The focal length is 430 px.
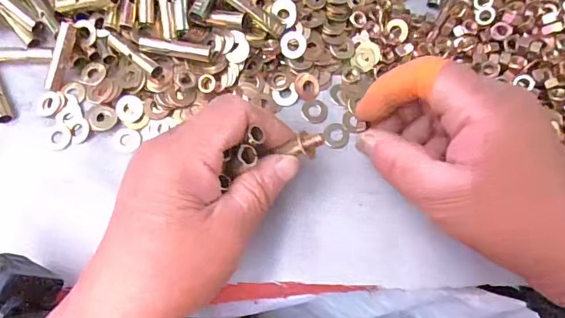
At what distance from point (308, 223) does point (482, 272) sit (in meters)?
0.104

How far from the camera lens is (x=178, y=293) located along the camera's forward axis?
0.186 meters

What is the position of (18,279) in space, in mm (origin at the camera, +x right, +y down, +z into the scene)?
(-125, 57, 206)

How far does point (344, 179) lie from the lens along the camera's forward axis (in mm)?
269

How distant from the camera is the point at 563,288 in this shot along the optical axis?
19.0 centimetres

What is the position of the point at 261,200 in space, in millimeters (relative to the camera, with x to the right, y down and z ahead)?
(-10, 20, 212)

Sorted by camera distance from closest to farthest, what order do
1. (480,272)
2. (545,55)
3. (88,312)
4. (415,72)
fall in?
(88,312) → (415,72) → (480,272) → (545,55)

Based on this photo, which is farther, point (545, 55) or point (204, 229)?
point (545, 55)

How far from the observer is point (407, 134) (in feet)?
0.826

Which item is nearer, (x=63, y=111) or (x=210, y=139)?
(x=210, y=139)

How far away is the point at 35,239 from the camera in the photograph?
24.7 cm

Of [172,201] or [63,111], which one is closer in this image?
[172,201]

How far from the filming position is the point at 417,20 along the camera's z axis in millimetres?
296

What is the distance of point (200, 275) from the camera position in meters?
0.191

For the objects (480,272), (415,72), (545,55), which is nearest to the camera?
(415,72)

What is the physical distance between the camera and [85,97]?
0.281 metres

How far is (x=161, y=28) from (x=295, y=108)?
3.88 inches

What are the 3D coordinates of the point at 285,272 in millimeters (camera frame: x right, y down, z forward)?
(1, 65, 246)

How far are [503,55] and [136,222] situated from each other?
0.246 metres

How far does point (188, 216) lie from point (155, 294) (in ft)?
0.114

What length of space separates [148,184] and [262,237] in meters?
0.085

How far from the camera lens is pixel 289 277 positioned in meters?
0.246
